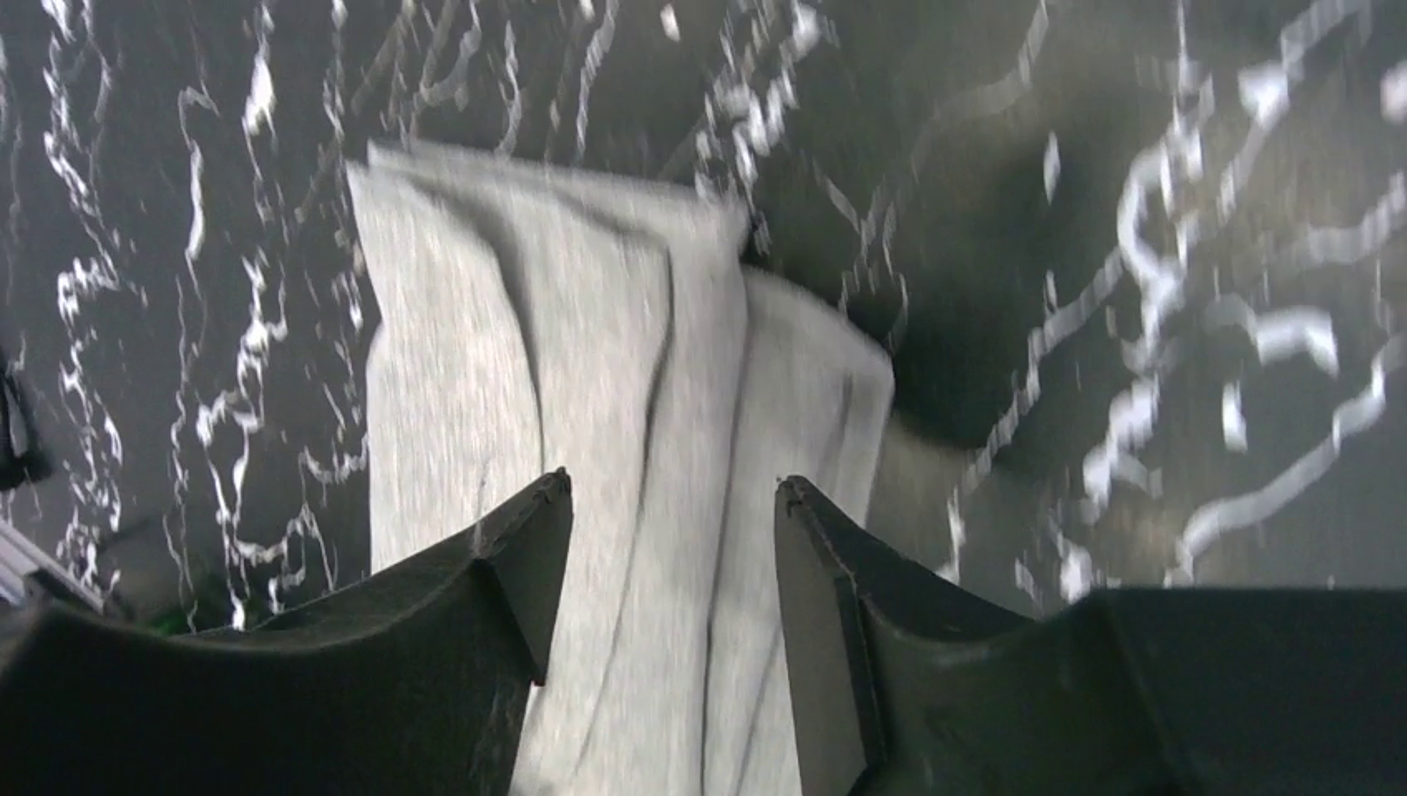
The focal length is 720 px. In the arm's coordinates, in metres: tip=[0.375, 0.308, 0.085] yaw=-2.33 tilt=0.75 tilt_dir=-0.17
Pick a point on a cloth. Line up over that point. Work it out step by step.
Cloth: at (705, 385)
Where the gripper would land: (780, 410)
Offset right in the picture ≈ -0.024 m
Offset up in the picture ≈ 0.005 m
Picture right, in the arm's axes = (cos(yaw), sin(yaw)) = (cos(-2.33), sin(-2.33)) = (-0.688, -0.725)
Picture up, in the arm's axes = (-sin(yaw), cos(yaw)) = (0.725, -0.688)
Move = offset right · picture right + offset up · picture up = -0.024 · (-0.688, -0.725) + 0.005 · (0.725, -0.688) = (0.020, 0.014) m
Goal = tip + move = (0.375, 0.308) + (0.020, 0.014) = (0.395, 0.322) m
Distance to move = √(0.020² + 0.014²) = 0.024 m
Lined up before moving (within 0.02 m)? 0.024 ≥ 0.02, so no
